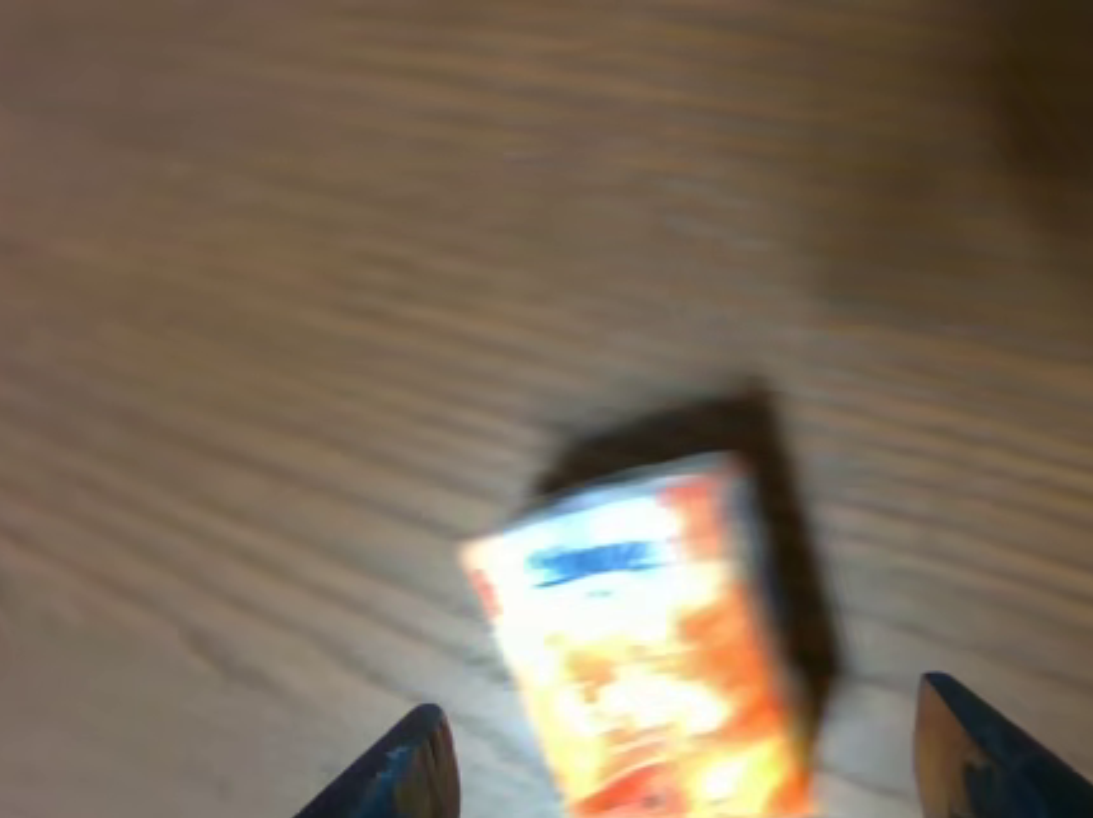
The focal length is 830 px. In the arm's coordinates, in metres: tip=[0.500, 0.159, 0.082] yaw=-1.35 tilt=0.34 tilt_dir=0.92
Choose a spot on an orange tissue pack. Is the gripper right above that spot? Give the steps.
Orange tissue pack: pixel (618, 580)
Where the gripper would land: (730, 590)
Offset right in the image ≈ -0.020 m
Offset up in the image ≈ 0.000 m
Image right, in the arm's axes = (cos(yaw), sin(yaw)) = (cos(-1.35), sin(-1.35)) = (0.219, -0.976)
Image up, in the arm's axes = (-sin(yaw), cos(yaw)) = (0.976, 0.219)
Move = offset right * image right + offset up * image up = -0.020 * (0.219, -0.976) + 0.000 * (0.976, 0.219) = (-0.004, 0.020) m
Target = tip + move = (0.500, 0.159) + (-0.004, 0.020) = (0.496, 0.179) m
Length of the move = sqrt((-0.004)^2 + 0.020^2) = 0.02040 m
Lined up (within 0.02 m)? 0.02040 >= 0.02, so no
